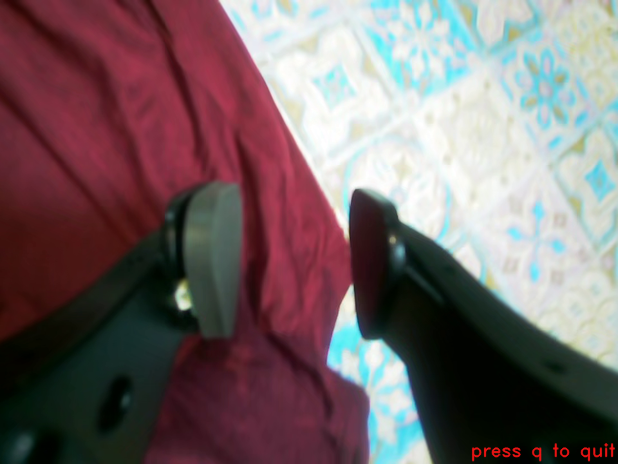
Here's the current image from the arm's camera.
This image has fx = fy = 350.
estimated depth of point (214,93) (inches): 8.6
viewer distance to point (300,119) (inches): 9.3
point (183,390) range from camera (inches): 7.4
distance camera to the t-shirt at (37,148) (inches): 7.1
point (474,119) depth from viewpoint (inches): 11.2
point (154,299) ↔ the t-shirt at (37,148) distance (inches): 6.4
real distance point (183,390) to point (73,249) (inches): 3.8
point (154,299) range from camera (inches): 3.1
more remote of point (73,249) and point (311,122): point (311,122)
